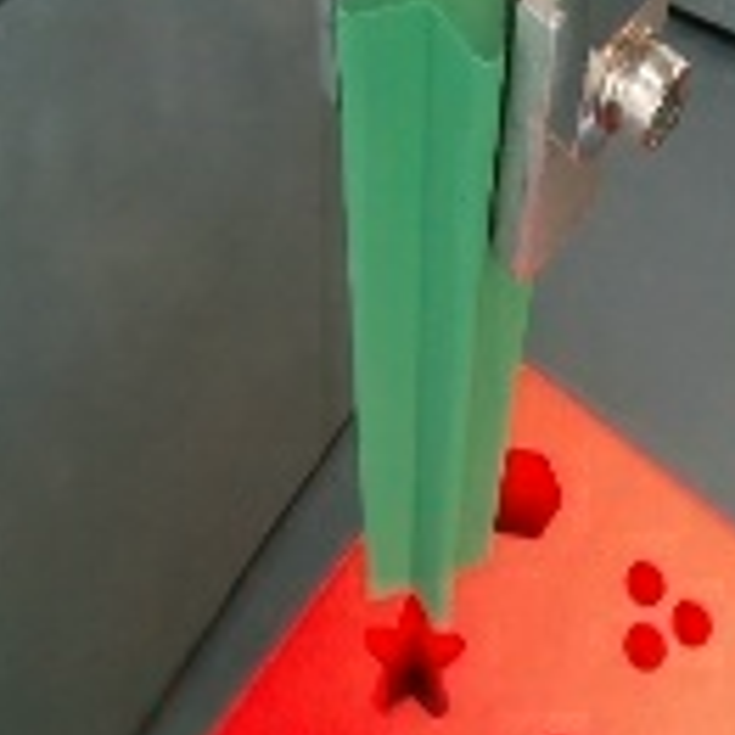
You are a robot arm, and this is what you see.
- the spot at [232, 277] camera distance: 16 in.
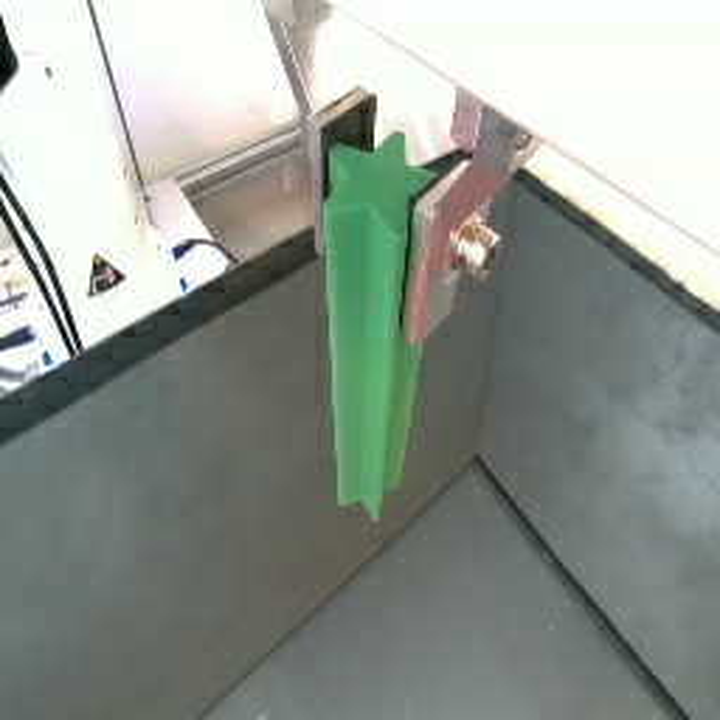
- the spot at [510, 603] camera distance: 16 in.
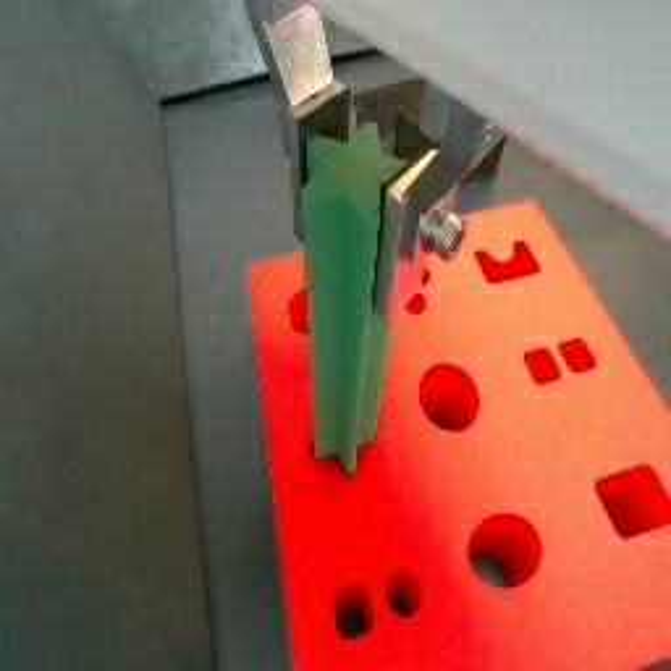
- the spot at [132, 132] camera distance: 16 in.
